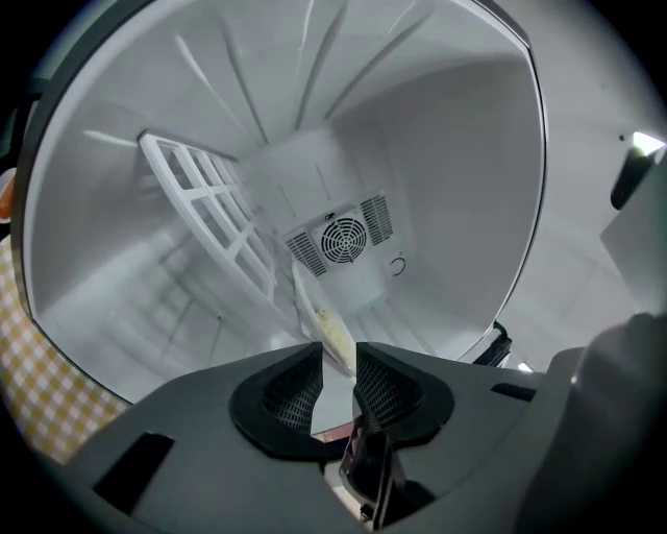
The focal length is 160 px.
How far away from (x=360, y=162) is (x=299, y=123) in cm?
11.2

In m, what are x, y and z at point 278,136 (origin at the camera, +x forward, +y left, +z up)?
(0.139, 0.065, 0.145)

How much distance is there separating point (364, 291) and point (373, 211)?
172mm

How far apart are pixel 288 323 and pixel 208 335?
195mm

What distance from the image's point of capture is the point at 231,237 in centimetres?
8.2

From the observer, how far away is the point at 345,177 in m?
0.22

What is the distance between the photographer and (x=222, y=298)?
9.49 inches

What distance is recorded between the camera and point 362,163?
0.21m

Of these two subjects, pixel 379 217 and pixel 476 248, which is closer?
pixel 476 248

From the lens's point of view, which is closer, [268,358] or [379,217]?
[268,358]

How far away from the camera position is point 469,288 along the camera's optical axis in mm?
210

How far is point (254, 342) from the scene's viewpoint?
0.913 ft

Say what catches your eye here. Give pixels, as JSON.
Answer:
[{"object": "plate", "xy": [312, 308]}]

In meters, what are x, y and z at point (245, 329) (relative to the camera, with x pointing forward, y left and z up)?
(0.272, 0.180, -0.123)

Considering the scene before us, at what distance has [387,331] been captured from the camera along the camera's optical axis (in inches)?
11.50

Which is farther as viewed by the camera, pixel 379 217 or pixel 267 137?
pixel 379 217

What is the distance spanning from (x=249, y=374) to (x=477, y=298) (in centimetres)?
30.0

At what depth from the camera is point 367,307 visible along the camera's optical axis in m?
0.35
